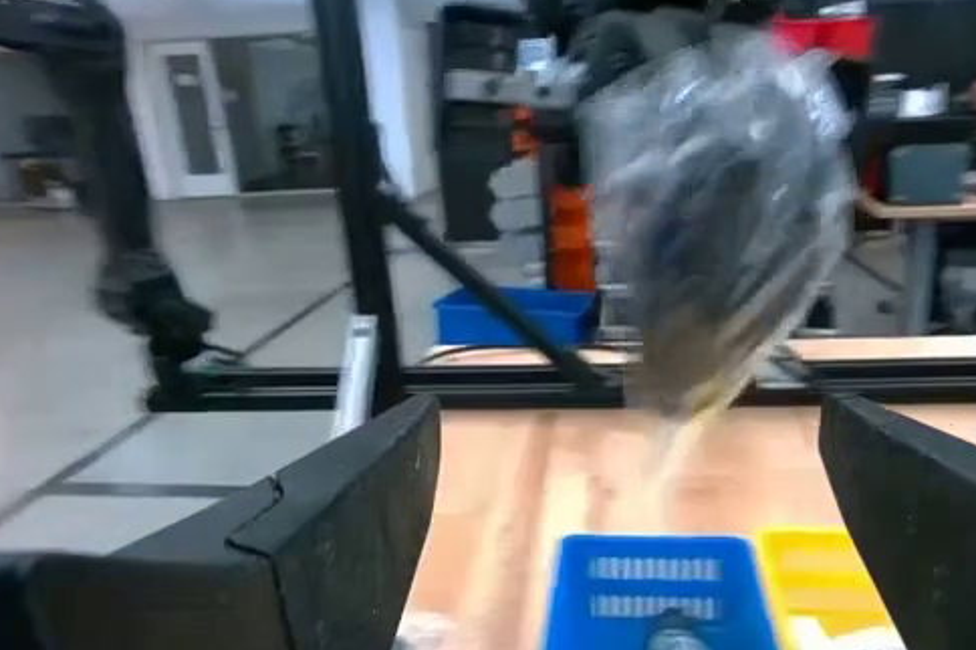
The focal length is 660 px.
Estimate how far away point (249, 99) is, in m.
5.175
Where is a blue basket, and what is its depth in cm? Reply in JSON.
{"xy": [628, 576], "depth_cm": 39.2}
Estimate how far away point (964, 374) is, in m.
0.675
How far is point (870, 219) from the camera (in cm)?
217.1
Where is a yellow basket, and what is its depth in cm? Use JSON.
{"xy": [819, 586], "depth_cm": 38.7}
